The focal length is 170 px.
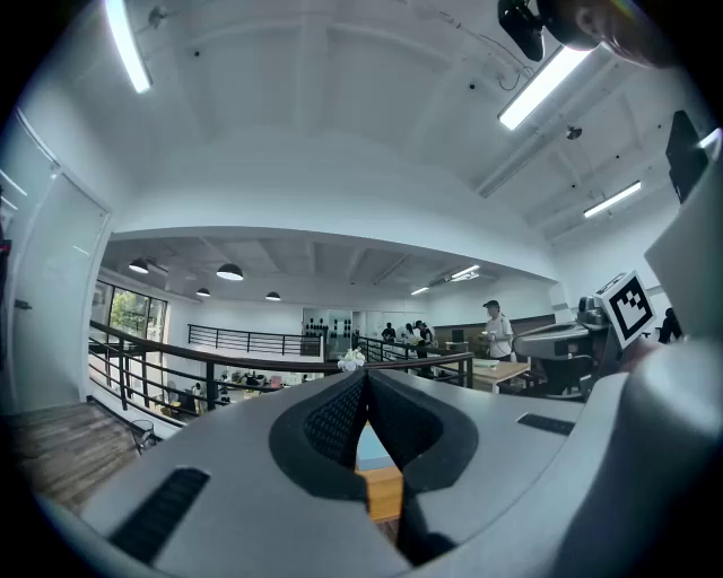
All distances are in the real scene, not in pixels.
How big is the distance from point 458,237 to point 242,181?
259.6 centimetres

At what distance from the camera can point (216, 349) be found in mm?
5504

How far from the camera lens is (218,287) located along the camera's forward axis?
5822 mm

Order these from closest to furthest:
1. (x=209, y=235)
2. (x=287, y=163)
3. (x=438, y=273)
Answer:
(x=209, y=235)
(x=287, y=163)
(x=438, y=273)

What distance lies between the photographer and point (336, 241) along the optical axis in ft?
5.431

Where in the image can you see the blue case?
(372, 450)

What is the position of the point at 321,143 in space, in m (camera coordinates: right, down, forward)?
(-0.539, -1.872, 1.796)

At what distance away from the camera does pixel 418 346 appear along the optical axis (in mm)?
2891

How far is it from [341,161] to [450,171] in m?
1.731

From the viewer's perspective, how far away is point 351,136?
1.874 metres

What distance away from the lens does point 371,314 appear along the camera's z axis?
23.836ft

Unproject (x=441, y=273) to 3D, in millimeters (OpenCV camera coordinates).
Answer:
(2923, -528, 6053)

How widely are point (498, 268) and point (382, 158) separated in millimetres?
2286

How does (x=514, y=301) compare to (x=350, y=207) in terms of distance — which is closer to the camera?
(x=350, y=207)

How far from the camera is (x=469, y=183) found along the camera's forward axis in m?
2.349

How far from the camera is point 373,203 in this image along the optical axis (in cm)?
173.4

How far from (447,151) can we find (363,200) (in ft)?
5.310

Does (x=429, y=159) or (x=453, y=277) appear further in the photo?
(x=453, y=277)
